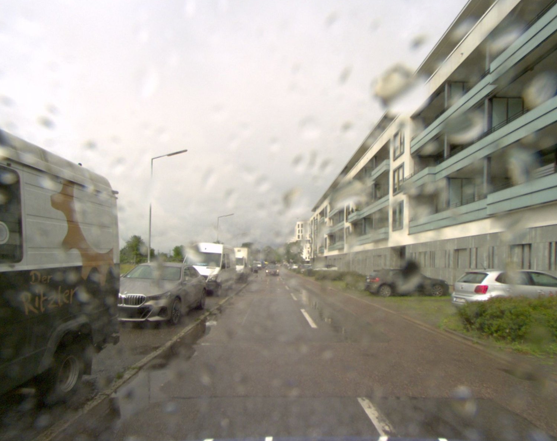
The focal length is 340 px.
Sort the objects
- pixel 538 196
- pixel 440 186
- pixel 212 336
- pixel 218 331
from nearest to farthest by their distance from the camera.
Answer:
pixel 212 336 < pixel 218 331 < pixel 538 196 < pixel 440 186

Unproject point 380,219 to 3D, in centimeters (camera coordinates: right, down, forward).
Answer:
(1365, 17, 4644)

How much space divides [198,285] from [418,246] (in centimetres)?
2302

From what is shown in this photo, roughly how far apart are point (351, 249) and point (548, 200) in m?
38.2

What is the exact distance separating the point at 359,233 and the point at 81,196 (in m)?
55.6

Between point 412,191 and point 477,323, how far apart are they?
24.1 metres

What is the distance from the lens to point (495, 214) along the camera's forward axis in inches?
724

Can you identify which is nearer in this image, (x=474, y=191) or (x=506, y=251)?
(x=506, y=251)

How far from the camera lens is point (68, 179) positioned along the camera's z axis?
3.85m

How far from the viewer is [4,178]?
2.81 m

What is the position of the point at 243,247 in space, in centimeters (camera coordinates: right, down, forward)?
(-301, 241, 2840)

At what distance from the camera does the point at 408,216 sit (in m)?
31.0

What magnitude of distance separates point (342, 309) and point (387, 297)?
5033mm

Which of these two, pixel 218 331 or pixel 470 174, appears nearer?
pixel 218 331

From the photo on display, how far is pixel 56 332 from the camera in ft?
10.9

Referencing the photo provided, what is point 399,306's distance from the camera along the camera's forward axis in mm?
13442

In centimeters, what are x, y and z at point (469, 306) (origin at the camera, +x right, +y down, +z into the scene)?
(536, 244, 945)

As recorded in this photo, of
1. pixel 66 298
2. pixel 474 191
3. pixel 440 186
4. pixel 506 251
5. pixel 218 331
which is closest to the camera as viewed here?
pixel 66 298

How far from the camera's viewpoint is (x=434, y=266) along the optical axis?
2555cm

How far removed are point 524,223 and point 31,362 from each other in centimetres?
1980

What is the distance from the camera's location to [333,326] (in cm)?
850

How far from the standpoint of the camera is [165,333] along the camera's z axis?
24.8 feet

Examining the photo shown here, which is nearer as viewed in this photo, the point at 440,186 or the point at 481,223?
the point at 481,223
